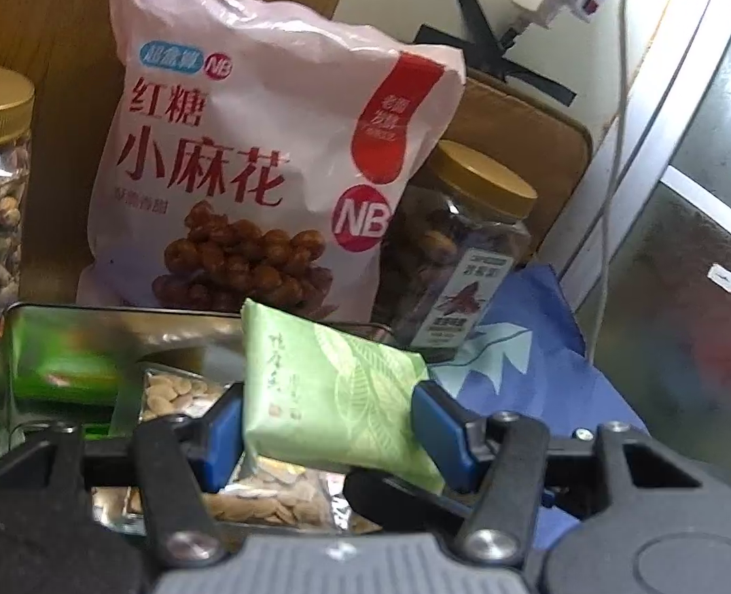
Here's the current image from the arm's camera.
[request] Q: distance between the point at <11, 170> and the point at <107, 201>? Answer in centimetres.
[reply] 7.6 centimetres
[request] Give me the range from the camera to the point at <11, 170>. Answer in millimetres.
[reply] 197 millimetres
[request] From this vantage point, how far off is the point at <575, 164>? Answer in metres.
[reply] 0.549 metres
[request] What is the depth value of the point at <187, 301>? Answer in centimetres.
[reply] 30.2 centimetres
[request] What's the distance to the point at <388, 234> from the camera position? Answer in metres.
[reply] 0.399 metres
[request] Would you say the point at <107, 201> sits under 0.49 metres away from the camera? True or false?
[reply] true
